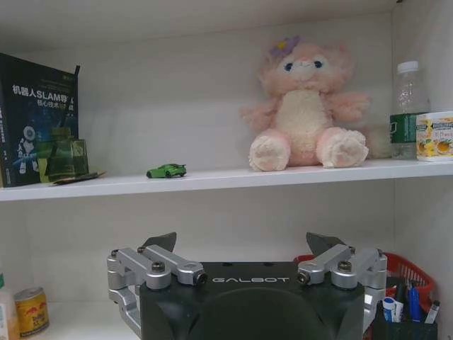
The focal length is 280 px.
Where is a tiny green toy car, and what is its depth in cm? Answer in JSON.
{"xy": [168, 170], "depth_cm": 49.3}
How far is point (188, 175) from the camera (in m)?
0.537
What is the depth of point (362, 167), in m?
0.452
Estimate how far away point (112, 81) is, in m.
0.693
